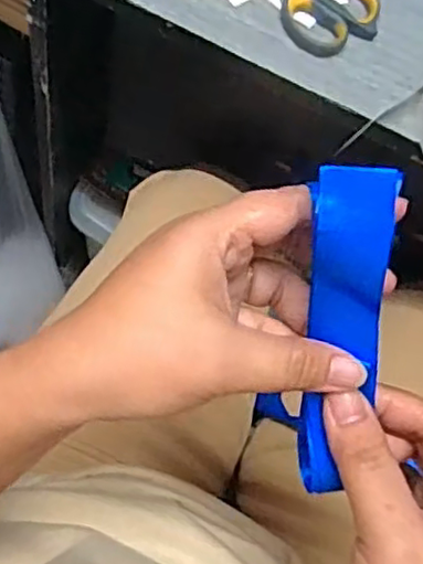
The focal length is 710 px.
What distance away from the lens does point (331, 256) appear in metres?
0.268

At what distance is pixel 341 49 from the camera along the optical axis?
478mm

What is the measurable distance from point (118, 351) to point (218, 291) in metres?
0.043

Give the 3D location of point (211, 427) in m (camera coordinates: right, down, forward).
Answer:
(-0.002, 0.109, 0.549)

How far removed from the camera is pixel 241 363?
0.258 meters

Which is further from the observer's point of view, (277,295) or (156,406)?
(277,295)

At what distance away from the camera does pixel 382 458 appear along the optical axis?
28.0 cm

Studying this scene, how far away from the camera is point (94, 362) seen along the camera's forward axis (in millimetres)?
250

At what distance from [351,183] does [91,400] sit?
120 millimetres

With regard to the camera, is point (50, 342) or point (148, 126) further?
point (148, 126)

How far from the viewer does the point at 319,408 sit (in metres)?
0.294

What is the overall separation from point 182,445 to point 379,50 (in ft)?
1.021

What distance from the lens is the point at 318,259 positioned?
0.883ft

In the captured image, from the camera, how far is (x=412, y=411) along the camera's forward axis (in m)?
0.292

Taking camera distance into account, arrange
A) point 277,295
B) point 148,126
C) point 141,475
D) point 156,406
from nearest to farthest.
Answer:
point 156,406 < point 277,295 < point 141,475 < point 148,126

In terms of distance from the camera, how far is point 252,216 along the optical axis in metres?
0.268

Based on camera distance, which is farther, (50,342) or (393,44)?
(393,44)

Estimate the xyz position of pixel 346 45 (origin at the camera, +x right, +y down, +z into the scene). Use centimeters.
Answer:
(8.8, -15.9, 48.2)

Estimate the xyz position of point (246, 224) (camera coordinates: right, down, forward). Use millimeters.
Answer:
(12, -22, 267)

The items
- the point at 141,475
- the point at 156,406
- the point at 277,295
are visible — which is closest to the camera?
the point at 156,406

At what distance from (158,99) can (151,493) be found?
377 mm

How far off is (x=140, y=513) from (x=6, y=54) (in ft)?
1.414

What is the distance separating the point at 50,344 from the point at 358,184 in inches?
4.88
